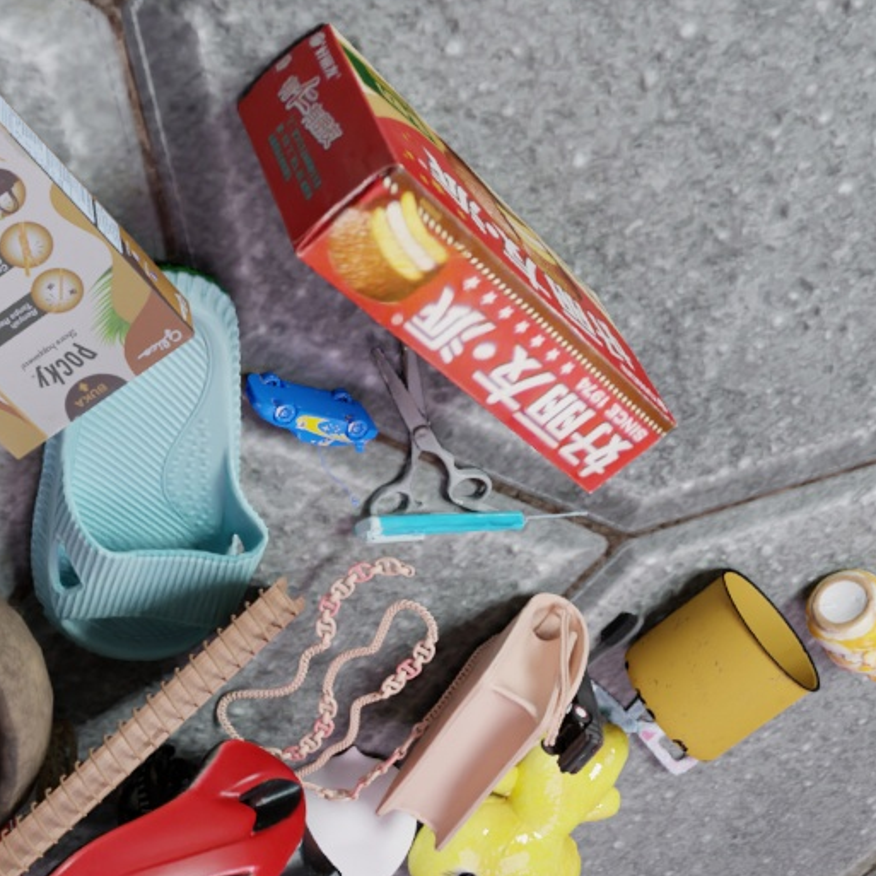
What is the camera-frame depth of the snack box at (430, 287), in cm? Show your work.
Edge pixels: (255, 80), (630, 461)
True size across the line of sight ~ 25.0 cm
Size in the image = sqrt((630 - 255)**2 + (461 - 80)**2) = 535 px
Focal length ~ 1570 px
Depth = focal length * true size / size in the image = 1570 * 25.0 / 535 = 73.4 cm
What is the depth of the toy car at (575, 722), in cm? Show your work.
Edge pixels: (592, 678), (547, 753)
True size across the line of sight ~ 5.8 cm
Size in the image = sqrt((592 - 547)**2 + (753 - 678)**2) = 87 px
Depth = focal length * true size / size in the image = 1570 * 5.8 / 87 = 104.7 cm
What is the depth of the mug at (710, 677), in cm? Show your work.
Edge pixels: (655, 723), (792, 627)
True size across the line of sight ~ 11.4 cm
Size in the image = sqrt((792 - 655)**2 + (723 - 627)**2) = 167 px
Depth = focal length * true size / size in the image = 1570 * 11.4 / 167 = 107.2 cm
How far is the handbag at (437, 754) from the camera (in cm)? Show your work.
Edge pixels: (332, 801), (542, 593)
True size across the line of sight ~ 18.8 cm
Size in the image = sqrt((542 - 332)**2 + (801 - 593)**2) = 296 px
Depth = focal length * true size / size in the image = 1570 * 18.8 / 296 = 99.7 cm
